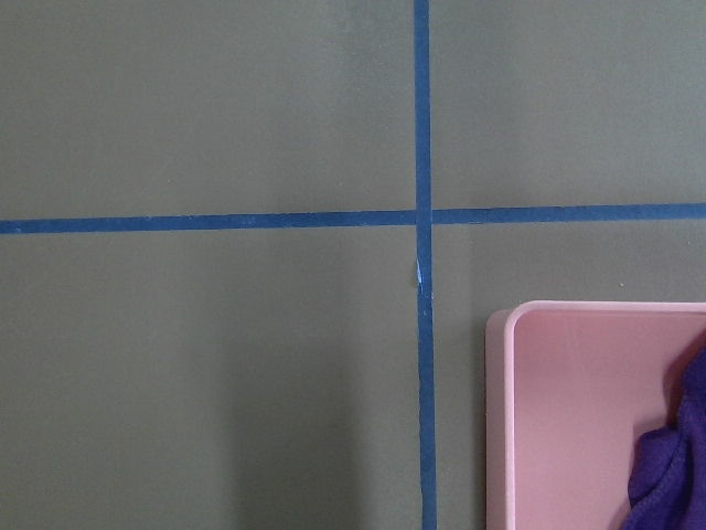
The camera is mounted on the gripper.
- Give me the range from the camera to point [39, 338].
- 0.361 metres
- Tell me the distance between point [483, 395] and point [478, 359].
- 0.024 metres
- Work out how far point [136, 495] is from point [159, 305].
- 0.131 metres
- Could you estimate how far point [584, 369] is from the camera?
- 0.330 metres
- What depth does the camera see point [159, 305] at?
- 0.355 metres
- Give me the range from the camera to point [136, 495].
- 0.351 metres
